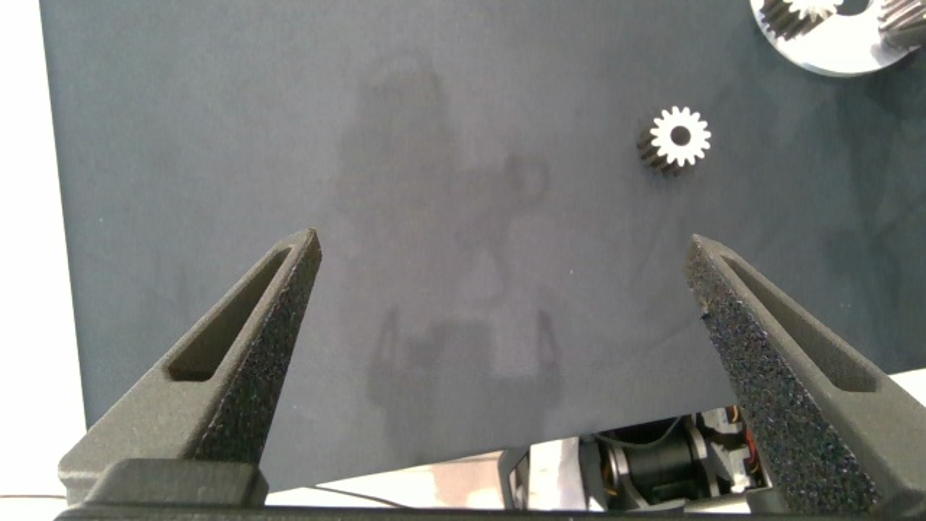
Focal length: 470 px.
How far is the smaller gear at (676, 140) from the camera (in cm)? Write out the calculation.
Real size ≈ 4.6 cm
Edge pixels: (651, 166), (699, 118)
Size in pixels = √((699 − 651)² + (166 − 118)²) = 68 px
Distance = focal length × real size / size in pixels = 470 × 4.6 / 68 = 31.8 cm
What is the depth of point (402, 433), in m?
0.327
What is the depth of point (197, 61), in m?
0.346
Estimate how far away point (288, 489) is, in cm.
32.1
